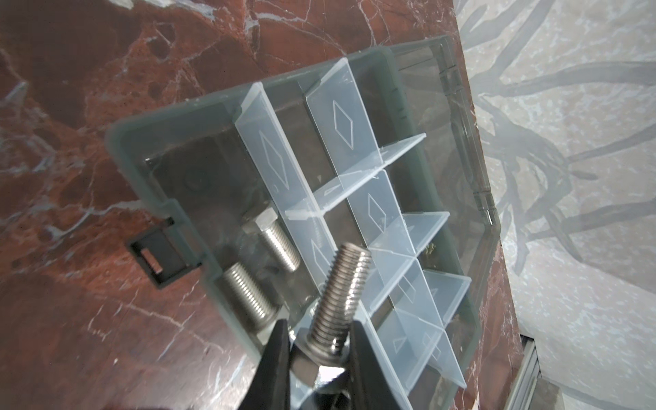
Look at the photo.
Prompt: does pixel x=237, y=257 exceed 3 in in distance from the camera
Yes or no?
Response: yes

Prompt: does pixel x=297, y=128 exceed 3 in in distance from the camera
Yes or no?
Response: yes

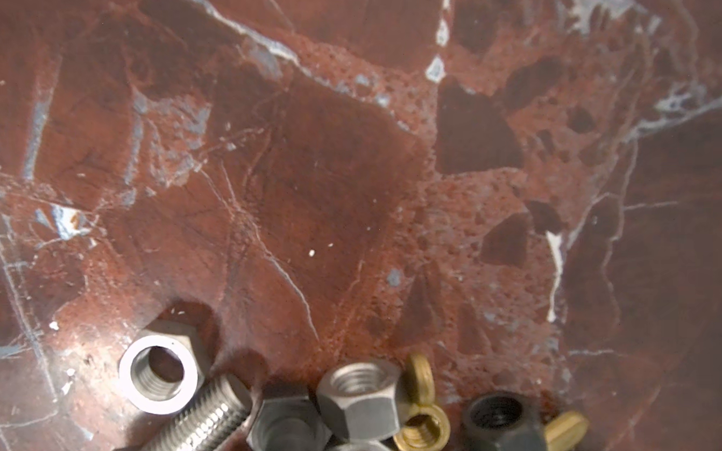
Prompt: does pixel x=695, y=330 exceed 10 in in distance from the camera
Yes or no?
Response: no

Prompt: does pixel x=296, y=156 exceed 3.4 in in distance from the camera
Yes or no?
Response: yes

